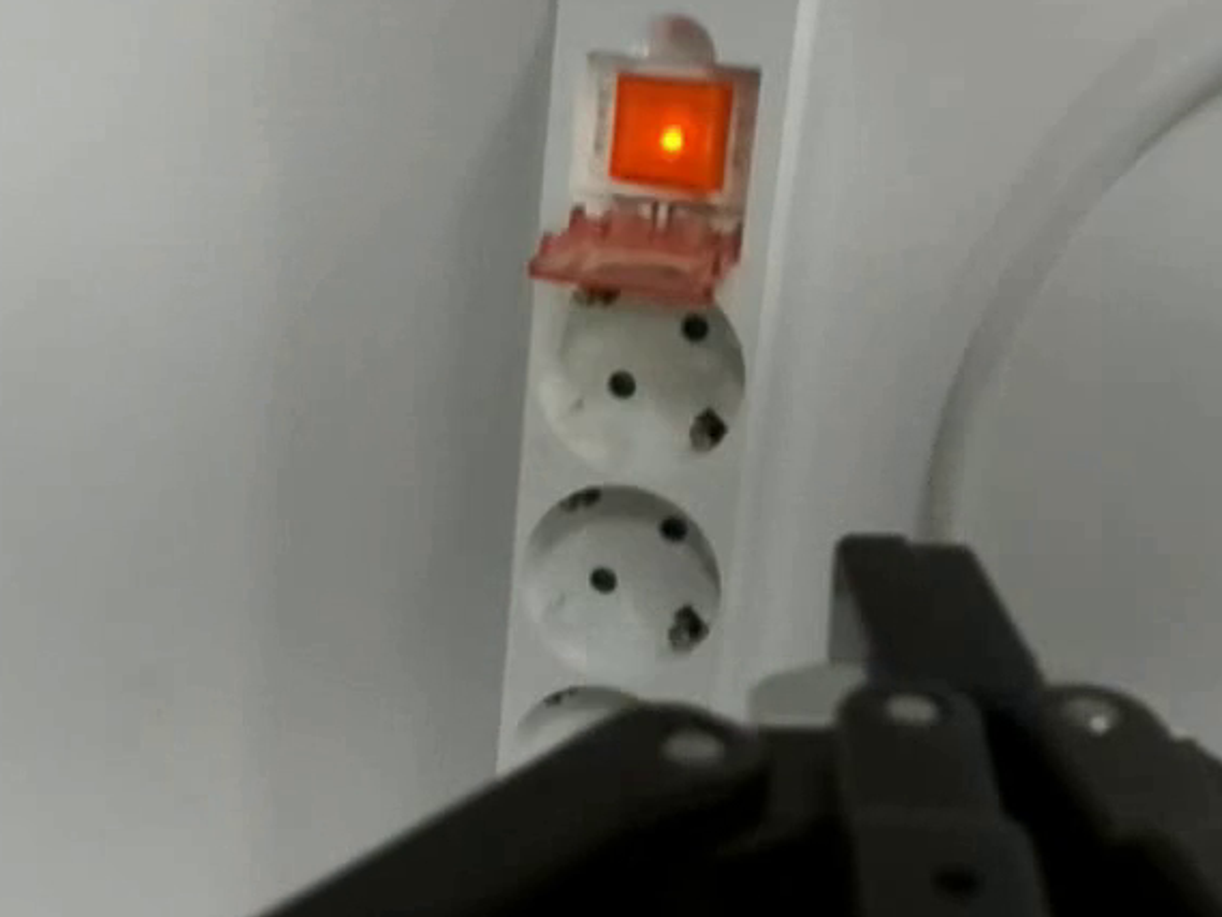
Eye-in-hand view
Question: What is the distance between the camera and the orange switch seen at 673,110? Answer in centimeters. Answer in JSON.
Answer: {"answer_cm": 28.4}

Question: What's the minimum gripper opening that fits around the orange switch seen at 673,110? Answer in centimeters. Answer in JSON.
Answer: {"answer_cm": 2.1}

